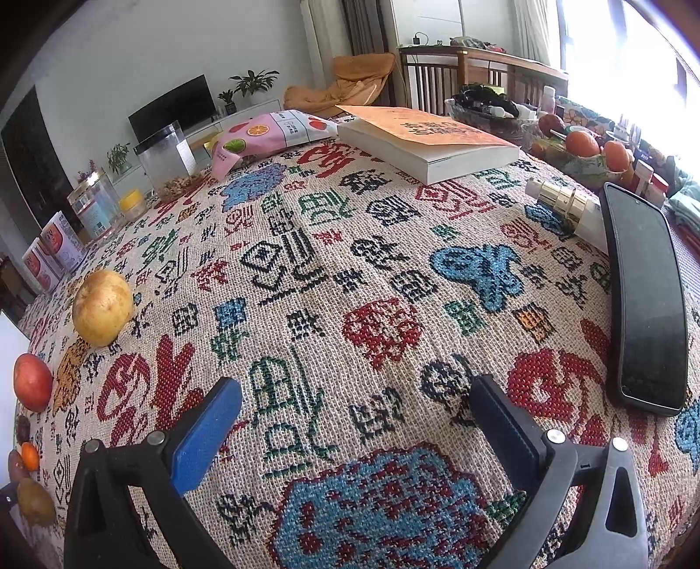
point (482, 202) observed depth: 19.7 cm.
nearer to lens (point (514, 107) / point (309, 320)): Point (309, 320).
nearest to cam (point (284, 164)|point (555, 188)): Point (555, 188).
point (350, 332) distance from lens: 14.1 cm.
